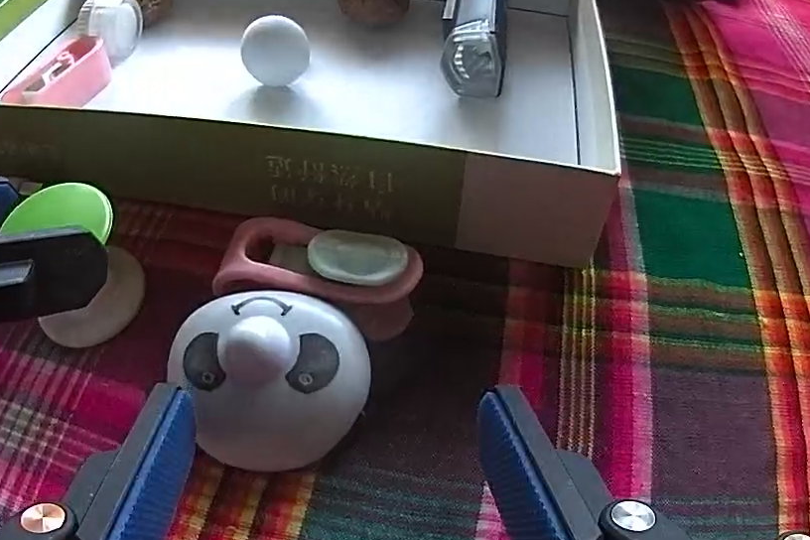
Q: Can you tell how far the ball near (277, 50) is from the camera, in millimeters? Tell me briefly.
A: Measured from the camera, the ball near (277, 50) is 207 millimeters away.
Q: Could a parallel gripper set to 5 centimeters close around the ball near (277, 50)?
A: Yep.
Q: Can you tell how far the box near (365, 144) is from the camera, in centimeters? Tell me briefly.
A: The box near (365, 144) has a depth from the camera of 14 centimeters.
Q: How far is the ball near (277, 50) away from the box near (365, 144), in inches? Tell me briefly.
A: distance from the ball near (277, 50) to the box near (365, 144) is roughly 3 inches
